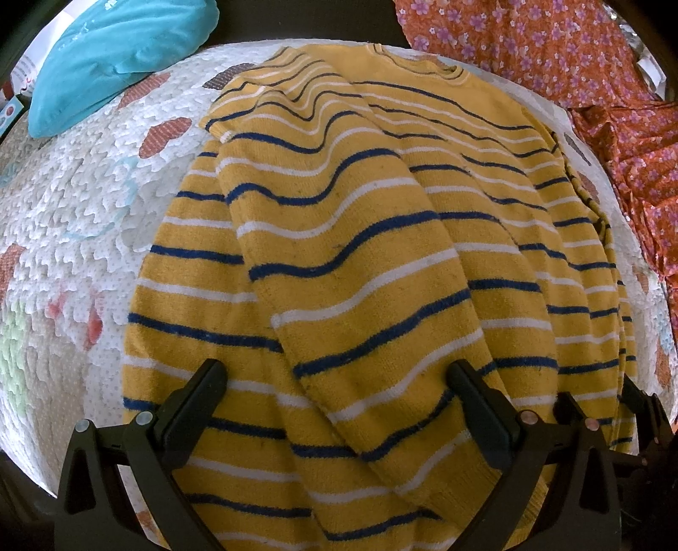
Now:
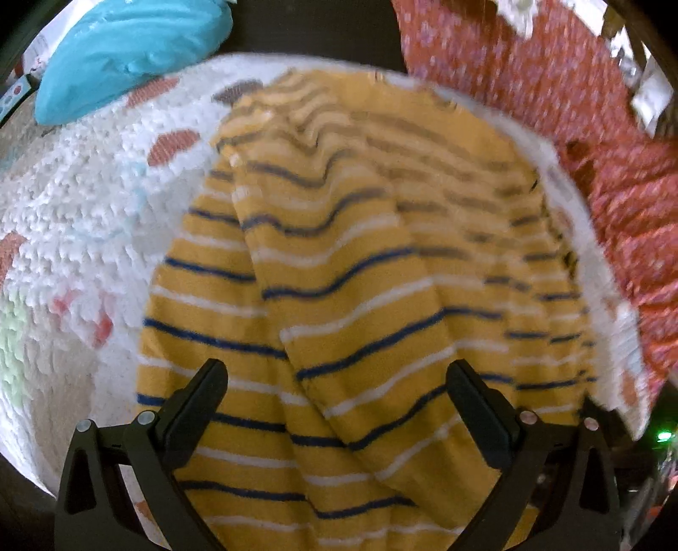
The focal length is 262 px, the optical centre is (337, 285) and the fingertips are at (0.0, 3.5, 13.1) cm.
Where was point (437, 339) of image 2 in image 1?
[462, 322]
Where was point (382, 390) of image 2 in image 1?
[398, 386]
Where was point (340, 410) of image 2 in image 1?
[348, 413]
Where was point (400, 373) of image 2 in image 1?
[419, 365]
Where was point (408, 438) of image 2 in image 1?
[432, 443]
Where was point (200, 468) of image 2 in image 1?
[198, 480]
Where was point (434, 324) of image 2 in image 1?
[459, 303]
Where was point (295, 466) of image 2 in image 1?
[298, 480]
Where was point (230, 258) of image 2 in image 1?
[219, 238]
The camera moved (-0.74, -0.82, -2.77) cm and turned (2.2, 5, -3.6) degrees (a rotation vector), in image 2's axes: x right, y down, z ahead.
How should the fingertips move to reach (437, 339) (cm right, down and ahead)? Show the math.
Match in image 1: (462, 322)
Lens distortion: small
Corrected for the turn = (462, 322) rotated by (-2.2, -5, 3.6) degrees = (433, 338)
Disparity in x = 433 − 437 = -4 px, too small to triangulate
Depth by eye ≈ 13.0 cm
Right of the camera ≈ 5.3 cm
Down from the camera ≈ 2.9 cm
Offset = (right, down, depth) − fingertips = (5.3, 2.9, 13.0) − (0.0, 3.5, 13.1) = (5.3, -0.6, -0.1) cm
Between the fingers? no
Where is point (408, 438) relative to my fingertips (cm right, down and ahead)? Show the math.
Match in image 1: (432, 443)
Lens distortion: too large to triangulate
Depth by eye ≈ 11.1 cm
Right of the camera ≈ 3.6 cm
Down from the camera ≈ 7.6 cm
Offset = (right, down, depth) − fingertips = (3.6, 7.6, 11.1) − (0.0, 3.5, 13.1) = (3.6, 4.1, -2.0) cm
Between the fingers? no
